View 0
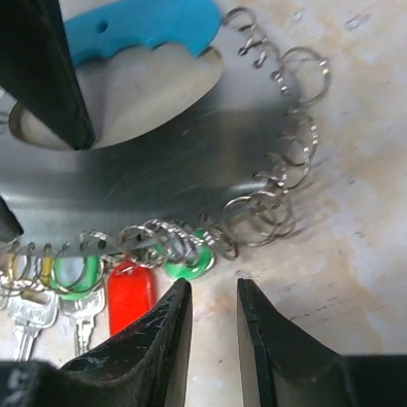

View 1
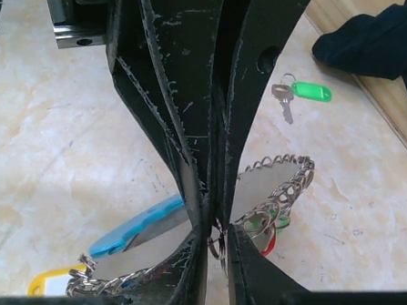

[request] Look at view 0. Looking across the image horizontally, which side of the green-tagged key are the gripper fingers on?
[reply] Right.
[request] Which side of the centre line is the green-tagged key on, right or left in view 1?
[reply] Right.
